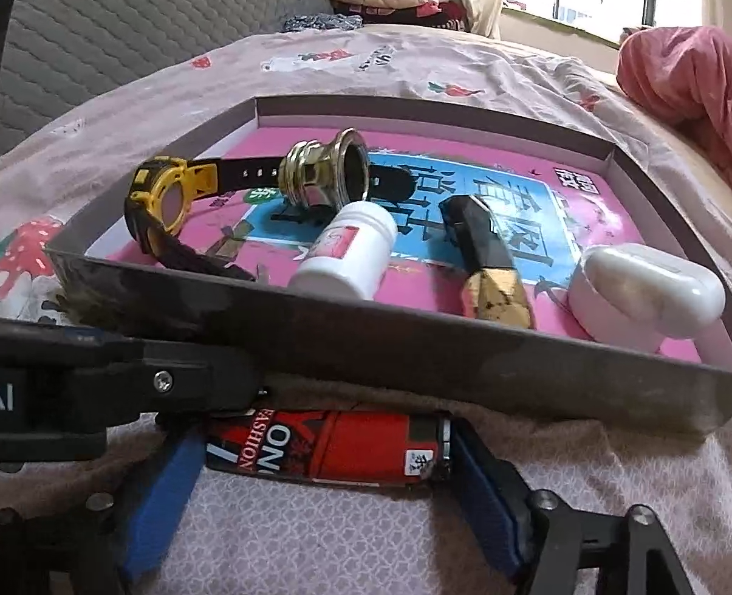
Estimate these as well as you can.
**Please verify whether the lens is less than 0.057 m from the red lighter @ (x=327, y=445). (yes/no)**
No

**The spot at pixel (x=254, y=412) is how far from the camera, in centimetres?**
About 10.6 cm

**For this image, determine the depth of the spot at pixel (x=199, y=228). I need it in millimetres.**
About 173 mm

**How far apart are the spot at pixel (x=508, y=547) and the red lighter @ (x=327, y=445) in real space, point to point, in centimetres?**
About 5.7 cm

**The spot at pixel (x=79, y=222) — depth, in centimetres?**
About 13.8 cm

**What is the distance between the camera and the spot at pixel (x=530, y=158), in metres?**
About 0.252 m

